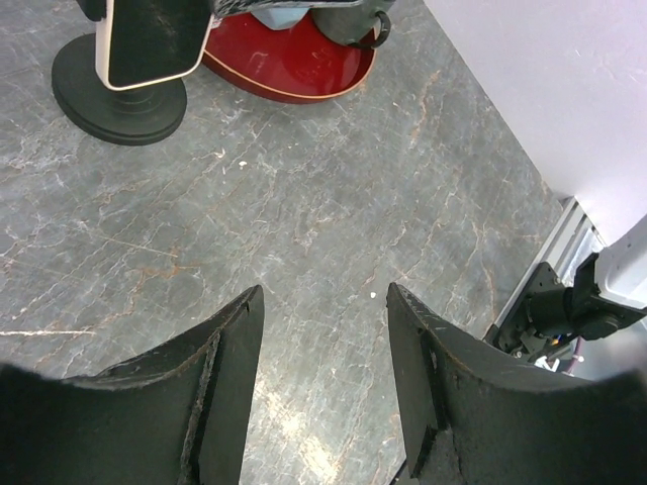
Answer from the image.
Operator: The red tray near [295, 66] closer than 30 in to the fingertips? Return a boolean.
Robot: True
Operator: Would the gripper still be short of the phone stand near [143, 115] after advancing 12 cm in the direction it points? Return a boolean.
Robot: True
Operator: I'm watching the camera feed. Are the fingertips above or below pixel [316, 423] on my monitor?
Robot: In the image, the fingertips are above pixel [316, 423].
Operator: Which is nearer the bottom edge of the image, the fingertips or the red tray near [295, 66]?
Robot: The fingertips are nearer the bottom of the image than the red tray near [295, 66].
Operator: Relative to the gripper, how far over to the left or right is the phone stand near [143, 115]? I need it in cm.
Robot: For the fingers to line up with the phone stand near [143, 115], the hand should shift 16.8 cm to the left.
